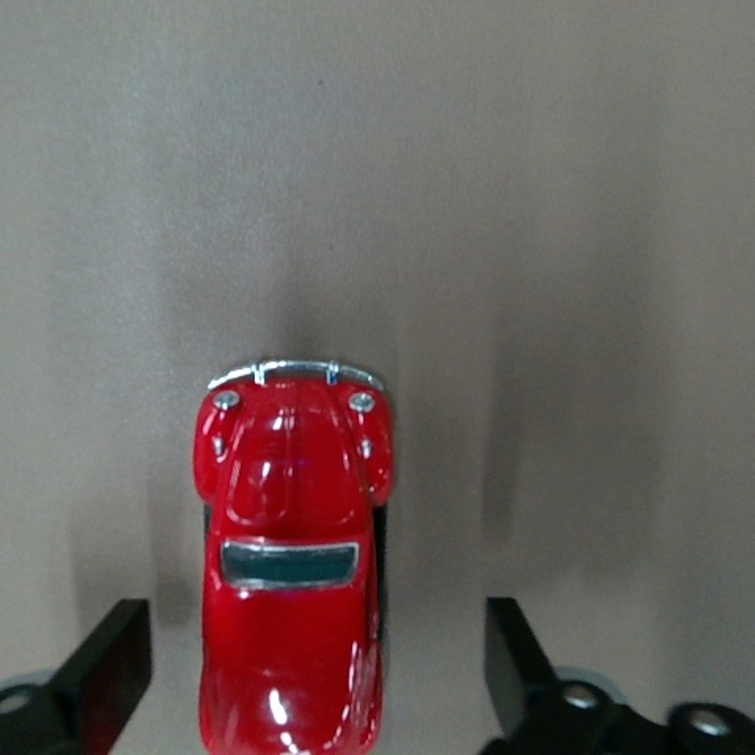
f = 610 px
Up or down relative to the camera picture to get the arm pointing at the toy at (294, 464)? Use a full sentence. In the gripper's camera frame, the direction toward the toy at (294, 464) is up.
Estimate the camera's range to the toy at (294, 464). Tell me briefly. The toy at (294, 464) is at a depth of 128 mm.
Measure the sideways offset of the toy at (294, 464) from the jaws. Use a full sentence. Seen from the wrist camera, the toy at (294, 464) is offset from the fingertips by 3 mm to the left.
